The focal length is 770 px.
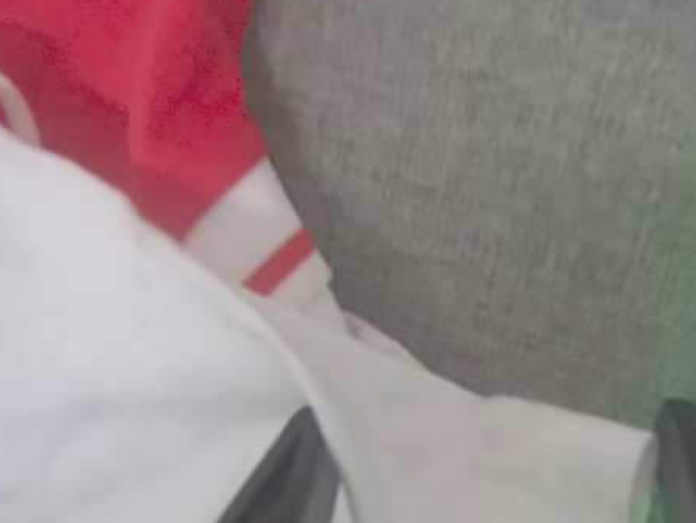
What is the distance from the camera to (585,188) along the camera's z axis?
0.329 ft

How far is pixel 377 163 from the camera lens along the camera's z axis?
11.2cm

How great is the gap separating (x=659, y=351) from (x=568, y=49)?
4.2 cm

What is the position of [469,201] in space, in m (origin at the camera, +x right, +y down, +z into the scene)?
(0.017, -0.008, 0.106)

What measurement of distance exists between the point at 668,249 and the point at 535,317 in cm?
2.0

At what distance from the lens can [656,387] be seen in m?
0.10

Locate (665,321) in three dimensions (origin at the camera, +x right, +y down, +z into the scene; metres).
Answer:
(0.042, 0.008, 0.098)

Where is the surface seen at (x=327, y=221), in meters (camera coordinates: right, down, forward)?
(-0.003, -0.006, 0.117)

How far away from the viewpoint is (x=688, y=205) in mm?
95

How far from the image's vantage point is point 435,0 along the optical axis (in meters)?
0.11

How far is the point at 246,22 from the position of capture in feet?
0.40

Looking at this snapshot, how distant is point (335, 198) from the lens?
115 millimetres

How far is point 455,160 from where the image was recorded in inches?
4.19

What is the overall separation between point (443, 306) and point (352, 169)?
24 millimetres

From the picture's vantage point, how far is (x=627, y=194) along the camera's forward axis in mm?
98
